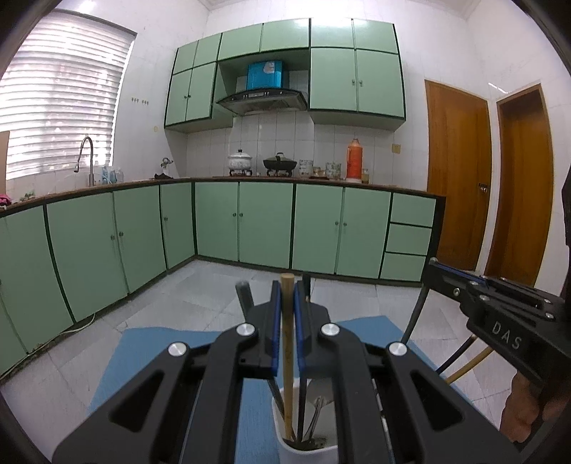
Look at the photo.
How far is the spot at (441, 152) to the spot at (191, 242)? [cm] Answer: 263.4 cm
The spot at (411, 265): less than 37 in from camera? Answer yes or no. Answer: no
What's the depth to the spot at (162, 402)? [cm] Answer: 4.2 cm
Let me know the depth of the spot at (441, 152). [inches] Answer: 67.2 in
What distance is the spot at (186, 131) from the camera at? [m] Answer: 2.186 m
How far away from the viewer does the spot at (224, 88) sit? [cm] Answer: 182.9 cm
